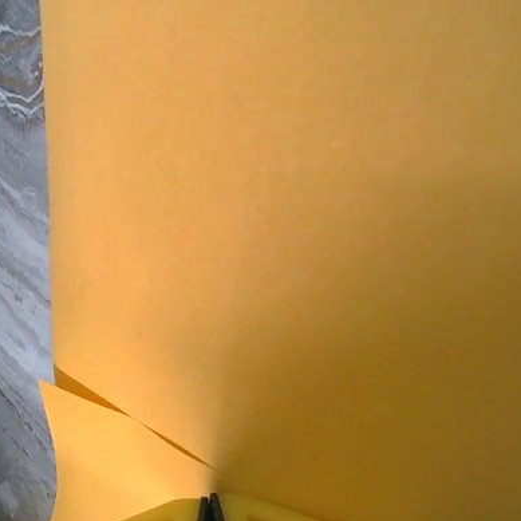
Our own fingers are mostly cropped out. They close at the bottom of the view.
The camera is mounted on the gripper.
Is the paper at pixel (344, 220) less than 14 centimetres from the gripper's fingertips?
Yes
